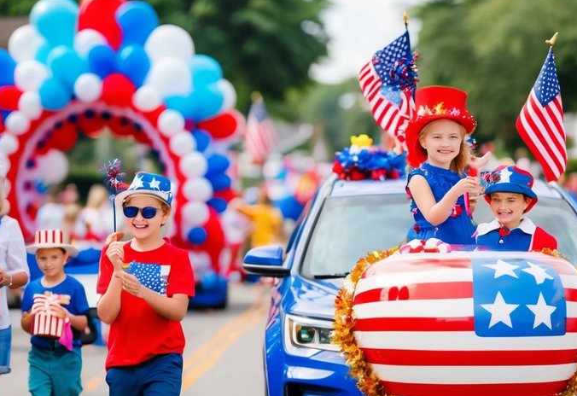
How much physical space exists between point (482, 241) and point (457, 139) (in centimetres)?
55

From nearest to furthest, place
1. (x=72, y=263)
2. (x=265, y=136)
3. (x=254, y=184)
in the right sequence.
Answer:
(x=72, y=263) < (x=265, y=136) < (x=254, y=184)

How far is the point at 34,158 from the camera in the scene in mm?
21895

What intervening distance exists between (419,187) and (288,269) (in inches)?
46.4

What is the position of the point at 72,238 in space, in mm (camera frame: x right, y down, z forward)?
(-3217, 607, 20400)

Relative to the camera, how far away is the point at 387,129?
385 inches

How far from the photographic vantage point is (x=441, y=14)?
66.2 metres

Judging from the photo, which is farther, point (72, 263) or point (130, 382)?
point (72, 263)

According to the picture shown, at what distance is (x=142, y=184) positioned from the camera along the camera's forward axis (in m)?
6.47

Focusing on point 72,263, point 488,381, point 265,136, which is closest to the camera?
point 488,381

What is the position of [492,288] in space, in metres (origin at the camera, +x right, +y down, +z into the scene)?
(0.91, 0.40, 6.00)

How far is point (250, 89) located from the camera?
56073 millimetres

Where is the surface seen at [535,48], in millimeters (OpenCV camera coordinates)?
(10550, -6398, 58014)

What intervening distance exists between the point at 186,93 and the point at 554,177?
45.2 ft

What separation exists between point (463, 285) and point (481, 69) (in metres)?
56.4

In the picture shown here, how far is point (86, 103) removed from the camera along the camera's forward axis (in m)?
21.1

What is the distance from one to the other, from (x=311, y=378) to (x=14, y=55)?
52.9 feet

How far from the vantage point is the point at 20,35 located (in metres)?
21.6

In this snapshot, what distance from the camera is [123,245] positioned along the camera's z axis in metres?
6.45

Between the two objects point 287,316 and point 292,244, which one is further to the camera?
point 292,244

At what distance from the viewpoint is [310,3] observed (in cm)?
5627

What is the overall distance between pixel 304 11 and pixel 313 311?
49.7 meters

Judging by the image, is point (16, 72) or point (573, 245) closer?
point (573, 245)
